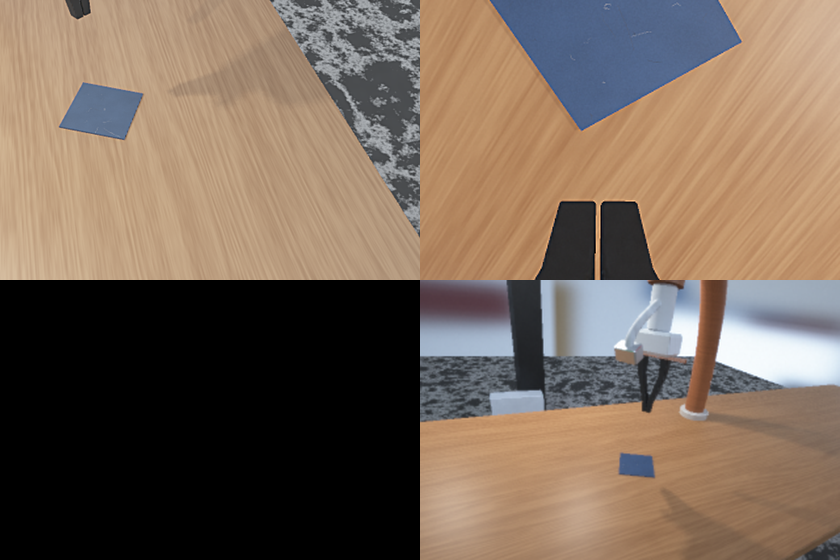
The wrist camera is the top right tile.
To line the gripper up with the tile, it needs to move 0.4 cm to the right.
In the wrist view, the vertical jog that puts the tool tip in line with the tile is 0.5 cm up.
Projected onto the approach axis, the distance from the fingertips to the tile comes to 12.4 cm.
